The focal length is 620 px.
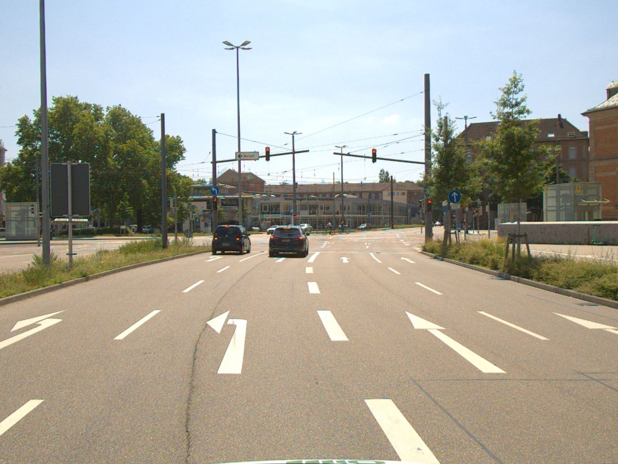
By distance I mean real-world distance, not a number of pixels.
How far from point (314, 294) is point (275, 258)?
1483cm

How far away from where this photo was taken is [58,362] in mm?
7070

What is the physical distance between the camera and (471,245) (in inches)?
1004

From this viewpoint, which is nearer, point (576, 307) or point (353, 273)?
point (576, 307)

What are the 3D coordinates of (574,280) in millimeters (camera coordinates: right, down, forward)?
(6512, 1134, 15346)

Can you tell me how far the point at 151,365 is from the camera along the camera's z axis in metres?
6.98

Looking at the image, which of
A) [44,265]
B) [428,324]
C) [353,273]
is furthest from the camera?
[353,273]

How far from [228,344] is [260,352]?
771 millimetres

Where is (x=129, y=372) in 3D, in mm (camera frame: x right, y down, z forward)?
(-1898, 1410, 6585)

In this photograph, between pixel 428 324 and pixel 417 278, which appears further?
pixel 417 278

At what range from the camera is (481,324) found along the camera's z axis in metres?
10.2

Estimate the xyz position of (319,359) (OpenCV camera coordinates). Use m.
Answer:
(0.12, 1.43, 7.37)

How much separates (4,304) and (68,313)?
174cm

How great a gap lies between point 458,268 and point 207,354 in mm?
16535

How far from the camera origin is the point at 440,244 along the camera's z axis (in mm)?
34775

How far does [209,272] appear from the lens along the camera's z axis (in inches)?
801

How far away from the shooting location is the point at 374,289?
1544 cm

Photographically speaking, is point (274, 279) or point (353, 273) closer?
point (274, 279)

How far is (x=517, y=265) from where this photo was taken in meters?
18.7

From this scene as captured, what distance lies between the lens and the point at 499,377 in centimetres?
660

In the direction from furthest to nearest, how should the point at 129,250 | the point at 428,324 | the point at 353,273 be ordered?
the point at 129,250
the point at 353,273
the point at 428,324

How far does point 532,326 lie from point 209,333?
515cm

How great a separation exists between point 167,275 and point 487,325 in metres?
11.3
